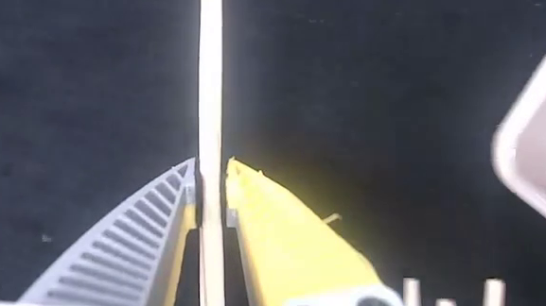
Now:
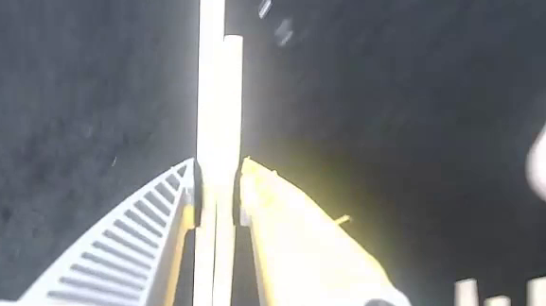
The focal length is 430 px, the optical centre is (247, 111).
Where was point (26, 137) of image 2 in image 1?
out of view
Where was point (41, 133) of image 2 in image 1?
out of view
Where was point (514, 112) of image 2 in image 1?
[475, 91]
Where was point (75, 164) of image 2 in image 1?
out of view
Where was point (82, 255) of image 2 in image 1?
on the gripper
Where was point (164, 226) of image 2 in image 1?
on the gripper
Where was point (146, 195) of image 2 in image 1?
on the gripper
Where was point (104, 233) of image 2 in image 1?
on the gripper
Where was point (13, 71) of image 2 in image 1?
out of view
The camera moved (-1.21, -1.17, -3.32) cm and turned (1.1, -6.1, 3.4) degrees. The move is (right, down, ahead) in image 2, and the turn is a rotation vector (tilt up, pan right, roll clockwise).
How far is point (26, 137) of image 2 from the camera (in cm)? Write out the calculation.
In image 1: out of view, so can't triangulate
Estimated depth ~ 20.0 cm
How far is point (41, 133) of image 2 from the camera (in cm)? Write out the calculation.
In image 1: out of view, so can't triangulate
Estimated depth ~ 20.1 cm
